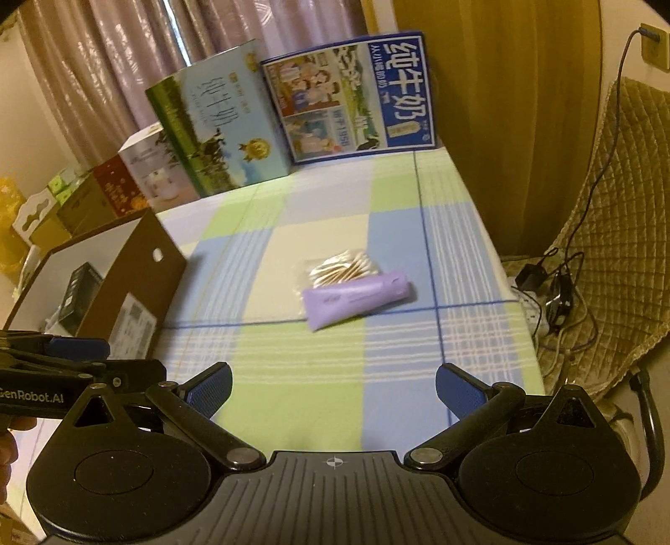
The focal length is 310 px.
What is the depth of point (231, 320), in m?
0.367
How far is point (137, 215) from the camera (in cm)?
38.8
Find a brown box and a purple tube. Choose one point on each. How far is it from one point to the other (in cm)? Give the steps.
Brown box: at (138, 260), depth ≈ 34.9 cm
Purple tube: at (333, 303), depth ≈ 32.4 cm
Difference across the image ≈ 26.3 cm
Depth difference = 34.9 − 32.4 = 2.5 cm
Straight-line distance = √(difference across the image² + depth difference²) = √(26.3² + 2.5²) = 26.4 cm
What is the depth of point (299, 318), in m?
0.345
